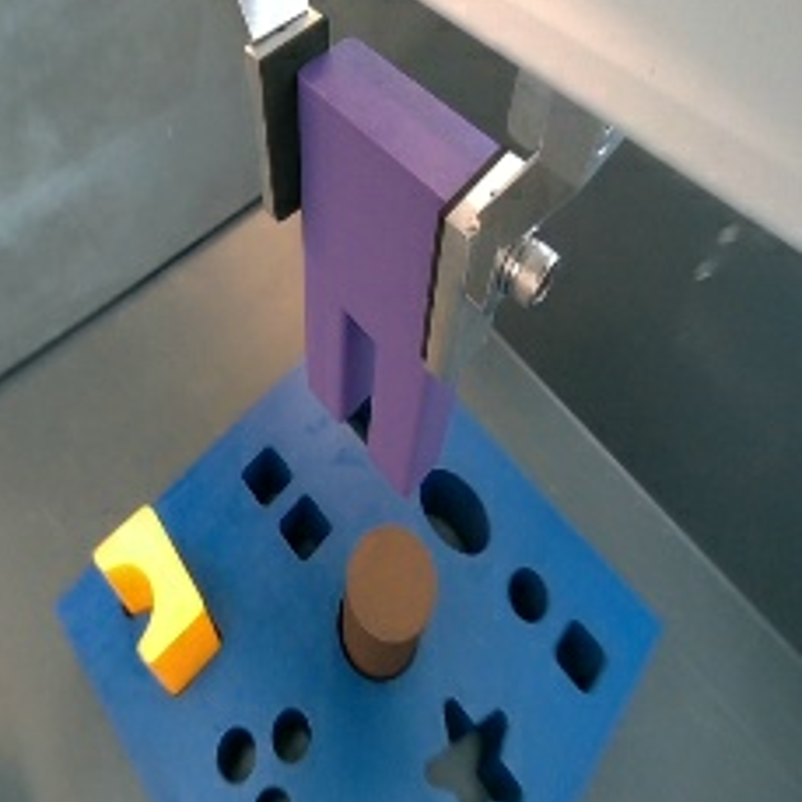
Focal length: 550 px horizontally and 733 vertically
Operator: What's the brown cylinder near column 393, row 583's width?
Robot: Just about 3.8 centimeters.
